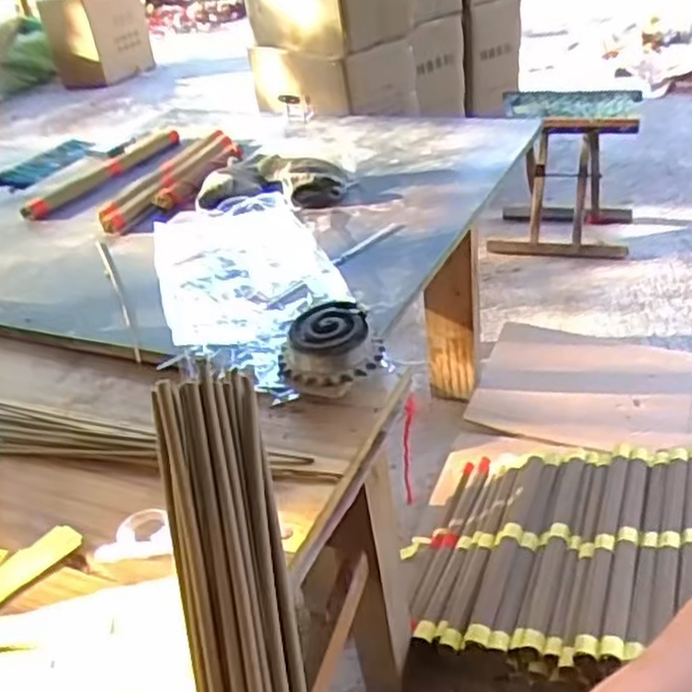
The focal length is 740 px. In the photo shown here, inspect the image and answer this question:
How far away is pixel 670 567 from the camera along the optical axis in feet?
2.528

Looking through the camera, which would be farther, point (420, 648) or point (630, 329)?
point (630, 329)

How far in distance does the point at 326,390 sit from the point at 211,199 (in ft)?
1.365

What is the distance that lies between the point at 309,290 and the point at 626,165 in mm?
1524

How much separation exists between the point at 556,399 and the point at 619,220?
690 mm

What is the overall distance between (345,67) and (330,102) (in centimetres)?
16.7

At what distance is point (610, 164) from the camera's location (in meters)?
1.950

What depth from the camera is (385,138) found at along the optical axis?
110.6 centimetres

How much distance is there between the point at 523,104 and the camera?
1.617 metres

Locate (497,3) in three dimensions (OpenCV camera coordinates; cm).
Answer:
(44.9, -101.5, 218.6)

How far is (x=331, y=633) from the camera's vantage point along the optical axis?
66.6 cm

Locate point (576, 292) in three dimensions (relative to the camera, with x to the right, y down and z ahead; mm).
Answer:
(467, -108, 1497)

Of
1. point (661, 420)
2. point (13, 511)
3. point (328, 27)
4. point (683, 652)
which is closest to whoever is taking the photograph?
point (683, 652)

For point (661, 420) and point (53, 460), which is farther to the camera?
point (661, 420)

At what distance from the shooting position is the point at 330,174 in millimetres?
935

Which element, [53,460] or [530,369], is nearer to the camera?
[53,460]

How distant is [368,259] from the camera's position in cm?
77.6

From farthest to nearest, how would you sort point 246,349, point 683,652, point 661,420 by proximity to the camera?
point 661,420 → point 246,349 → point 683,652

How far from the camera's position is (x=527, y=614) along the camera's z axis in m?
0.788

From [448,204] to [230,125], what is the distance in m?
0.534

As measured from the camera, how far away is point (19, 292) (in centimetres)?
82.5

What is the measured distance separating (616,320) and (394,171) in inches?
24.70

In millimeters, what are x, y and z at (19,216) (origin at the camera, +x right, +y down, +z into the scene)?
(-449, -178, 1016)
